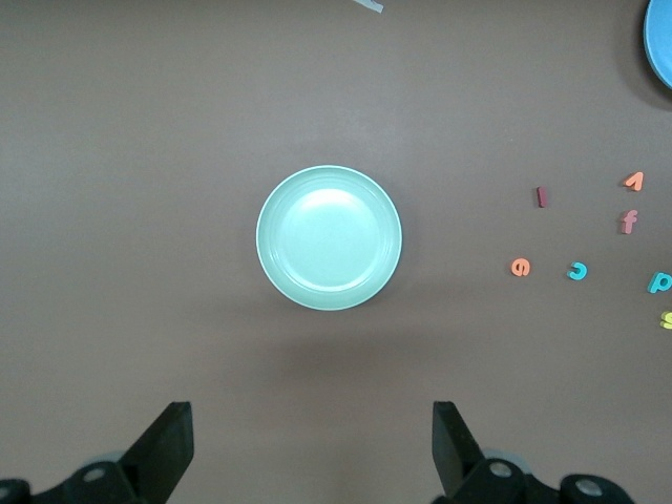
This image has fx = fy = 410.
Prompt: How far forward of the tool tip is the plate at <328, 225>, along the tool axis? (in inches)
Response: 16.4

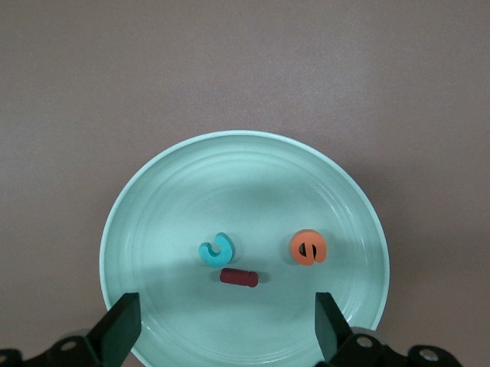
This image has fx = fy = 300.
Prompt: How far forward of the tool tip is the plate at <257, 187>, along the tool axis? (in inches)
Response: 2.2

